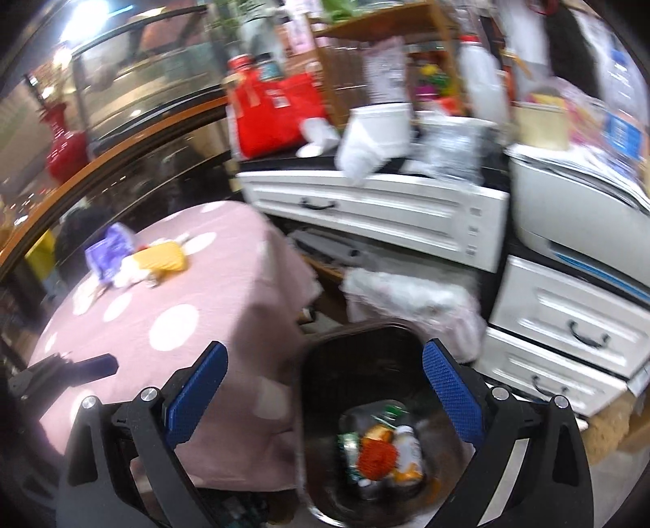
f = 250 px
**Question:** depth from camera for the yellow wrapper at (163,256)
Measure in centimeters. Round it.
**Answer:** Around 32 cm.

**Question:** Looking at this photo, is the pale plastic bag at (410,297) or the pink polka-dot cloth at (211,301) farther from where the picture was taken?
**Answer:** The pale plastic bag.

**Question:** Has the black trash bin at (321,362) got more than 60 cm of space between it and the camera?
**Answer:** No.

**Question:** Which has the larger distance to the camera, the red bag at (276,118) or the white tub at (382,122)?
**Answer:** The red bag.

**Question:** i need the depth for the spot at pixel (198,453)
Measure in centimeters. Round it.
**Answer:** Around 15 cm.

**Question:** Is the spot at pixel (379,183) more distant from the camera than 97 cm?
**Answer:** No.

